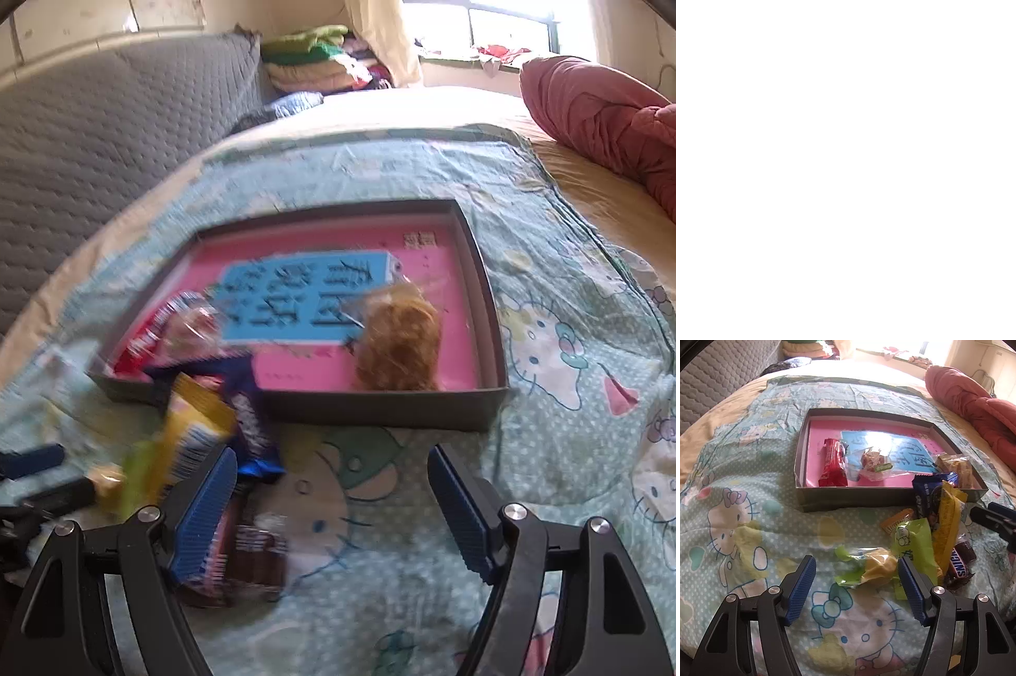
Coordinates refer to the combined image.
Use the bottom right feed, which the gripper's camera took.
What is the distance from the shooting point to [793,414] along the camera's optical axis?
30.7cm

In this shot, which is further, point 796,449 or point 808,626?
point 796,449

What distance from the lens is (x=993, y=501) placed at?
0.23 meters

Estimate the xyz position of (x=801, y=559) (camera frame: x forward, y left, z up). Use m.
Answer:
(0.136, 0.043, -0.046)

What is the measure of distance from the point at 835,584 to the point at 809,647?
6.3cm

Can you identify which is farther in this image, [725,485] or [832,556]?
[725,485]

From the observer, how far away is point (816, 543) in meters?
0.14

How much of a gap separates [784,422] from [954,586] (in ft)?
1.29

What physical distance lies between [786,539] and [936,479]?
0.524ft

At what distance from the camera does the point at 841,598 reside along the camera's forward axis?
0.12 m

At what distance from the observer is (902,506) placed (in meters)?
0.19

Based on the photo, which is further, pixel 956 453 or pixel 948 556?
pixel 956 453

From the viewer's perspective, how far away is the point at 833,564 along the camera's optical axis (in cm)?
13.8

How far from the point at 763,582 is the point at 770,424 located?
30.1 cm

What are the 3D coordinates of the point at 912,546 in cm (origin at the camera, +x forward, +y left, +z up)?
(13.2, -5.8, -3.5)

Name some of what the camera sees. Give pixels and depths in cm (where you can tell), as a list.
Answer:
- yellow-green wrapped snack [872, 569]: 12.2 cm
- green packet [913, 539]: 13.3 cm
- pink-red quilt [991, 418]
- dark blue packet [929, 495]: 14.4 cm
- yellow packet [949, 526]: 12.8 cm
- clear-wrapped round pastry [875, 461]

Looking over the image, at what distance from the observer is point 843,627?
0.10 meters

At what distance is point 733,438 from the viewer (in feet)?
0.74
